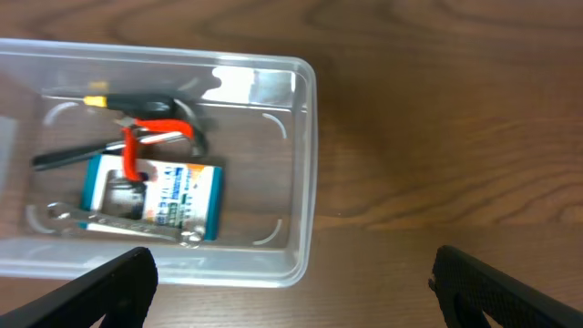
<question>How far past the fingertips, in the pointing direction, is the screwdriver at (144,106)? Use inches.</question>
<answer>9.5 inches</answer>
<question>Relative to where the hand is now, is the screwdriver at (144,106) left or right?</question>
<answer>Left</answer>
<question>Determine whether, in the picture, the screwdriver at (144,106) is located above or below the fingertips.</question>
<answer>Above</answer>
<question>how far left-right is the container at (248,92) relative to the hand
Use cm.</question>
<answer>Left by 4.5 centimeters</answer>
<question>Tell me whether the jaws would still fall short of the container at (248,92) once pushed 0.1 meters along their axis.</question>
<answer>Yes</answer>
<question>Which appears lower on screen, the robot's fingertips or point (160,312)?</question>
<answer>Point (160,312)</answer>
